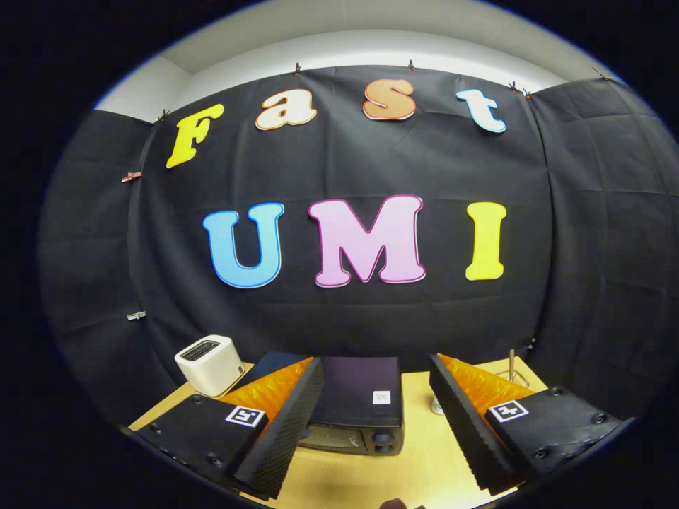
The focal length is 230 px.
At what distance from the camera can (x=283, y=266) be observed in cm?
76.7

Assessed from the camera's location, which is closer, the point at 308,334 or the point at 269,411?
the point at 269,411

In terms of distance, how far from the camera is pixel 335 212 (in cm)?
73.6

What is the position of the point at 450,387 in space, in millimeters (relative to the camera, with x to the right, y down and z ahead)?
(51, 75, 85)

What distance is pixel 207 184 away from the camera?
77.3 centimetres

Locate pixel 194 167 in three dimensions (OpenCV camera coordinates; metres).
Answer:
(-0.637, -0.420, 0.775)

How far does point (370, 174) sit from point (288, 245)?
378 mm

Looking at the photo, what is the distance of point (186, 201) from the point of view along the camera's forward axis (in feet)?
2.58

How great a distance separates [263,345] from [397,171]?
87.1cm

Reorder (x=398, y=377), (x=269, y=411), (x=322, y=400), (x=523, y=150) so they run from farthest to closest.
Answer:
1. (x=523, y=150)
2. (x=398, y=377)
3. (x=322, y=400)
4. (x=269, y=411)

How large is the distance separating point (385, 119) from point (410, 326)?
86.0cm

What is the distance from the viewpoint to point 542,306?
2.222 feet

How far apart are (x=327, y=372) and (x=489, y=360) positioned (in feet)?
2.43

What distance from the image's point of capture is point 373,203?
723mm

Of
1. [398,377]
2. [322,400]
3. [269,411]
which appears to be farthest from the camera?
[398,377]

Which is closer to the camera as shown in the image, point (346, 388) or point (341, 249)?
point (346, 388)

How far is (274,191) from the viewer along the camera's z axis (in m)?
0.75

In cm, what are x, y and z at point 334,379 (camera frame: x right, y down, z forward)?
(-2.0, 28.0, 39.6)

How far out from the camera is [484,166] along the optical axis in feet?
2.19

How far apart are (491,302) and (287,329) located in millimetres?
762

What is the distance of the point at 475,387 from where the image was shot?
0.08 metres

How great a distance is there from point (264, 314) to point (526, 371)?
0.94m

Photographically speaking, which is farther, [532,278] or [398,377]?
[532,278]
